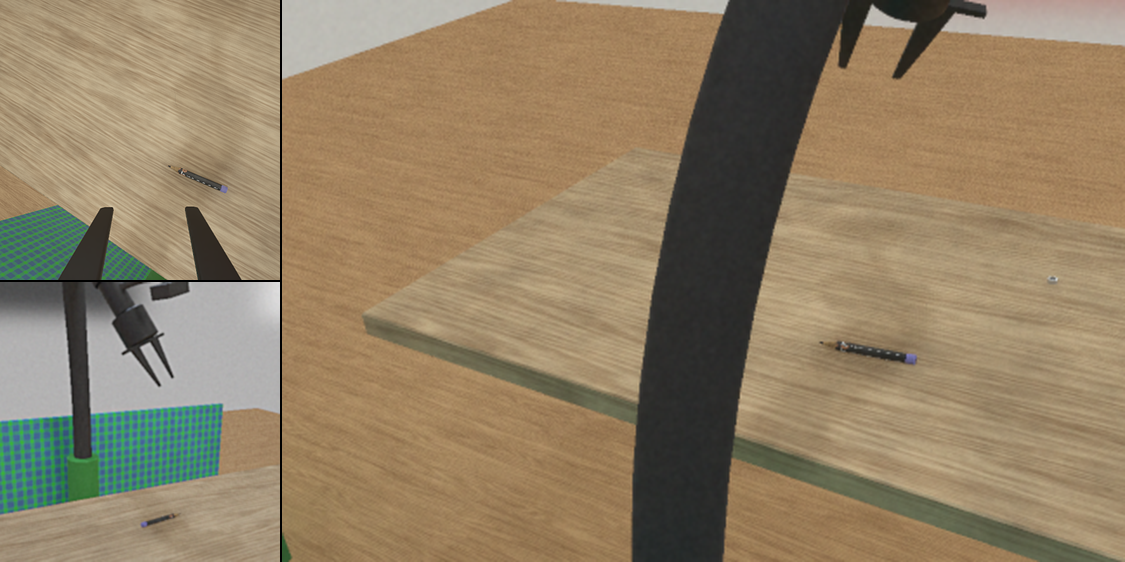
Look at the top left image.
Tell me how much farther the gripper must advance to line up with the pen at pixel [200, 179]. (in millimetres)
226 mm.
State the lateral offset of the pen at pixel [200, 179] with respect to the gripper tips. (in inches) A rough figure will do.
Right: 3 in.
